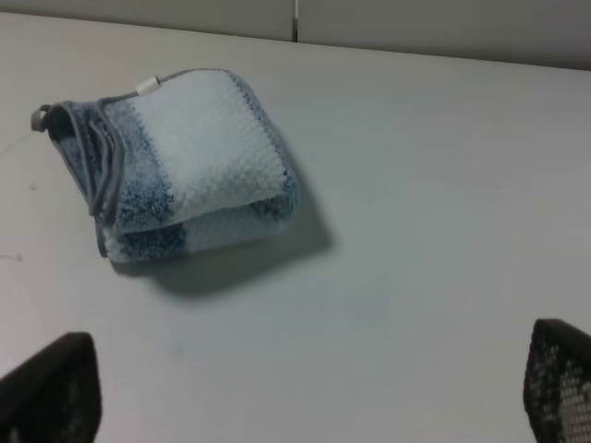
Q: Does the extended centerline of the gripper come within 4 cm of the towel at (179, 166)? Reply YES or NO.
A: NO
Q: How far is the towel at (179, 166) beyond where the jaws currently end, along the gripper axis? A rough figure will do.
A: ~30 cm
